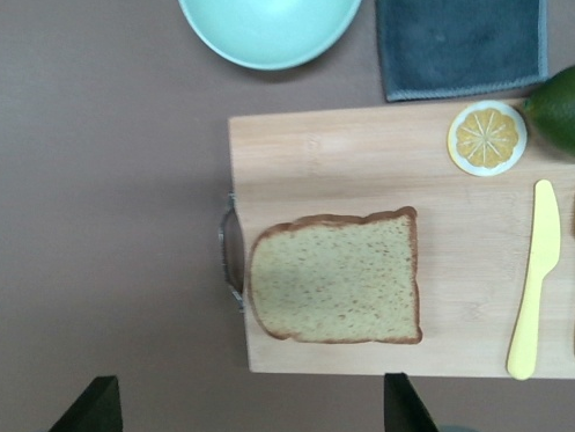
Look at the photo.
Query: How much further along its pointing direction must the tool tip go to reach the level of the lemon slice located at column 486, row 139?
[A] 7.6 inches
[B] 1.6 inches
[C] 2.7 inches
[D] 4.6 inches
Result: A
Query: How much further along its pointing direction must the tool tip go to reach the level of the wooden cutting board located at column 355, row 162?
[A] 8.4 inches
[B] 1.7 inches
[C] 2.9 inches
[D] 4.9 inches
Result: A
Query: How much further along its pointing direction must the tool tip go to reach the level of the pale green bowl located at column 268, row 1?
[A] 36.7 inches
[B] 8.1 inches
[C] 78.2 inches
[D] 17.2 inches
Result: B
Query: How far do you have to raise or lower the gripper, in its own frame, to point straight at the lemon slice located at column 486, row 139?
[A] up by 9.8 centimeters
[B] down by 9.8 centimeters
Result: A
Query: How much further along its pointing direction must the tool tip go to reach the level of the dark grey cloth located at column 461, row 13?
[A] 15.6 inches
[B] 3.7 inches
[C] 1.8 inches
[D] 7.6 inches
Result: D
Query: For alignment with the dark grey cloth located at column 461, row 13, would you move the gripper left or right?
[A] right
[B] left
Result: A
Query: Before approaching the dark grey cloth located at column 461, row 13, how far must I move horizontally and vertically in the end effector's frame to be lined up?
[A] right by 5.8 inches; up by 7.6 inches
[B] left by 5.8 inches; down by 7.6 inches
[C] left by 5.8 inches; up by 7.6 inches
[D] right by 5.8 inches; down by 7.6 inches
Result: A
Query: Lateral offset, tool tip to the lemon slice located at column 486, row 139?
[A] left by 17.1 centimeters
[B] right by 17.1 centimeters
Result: B
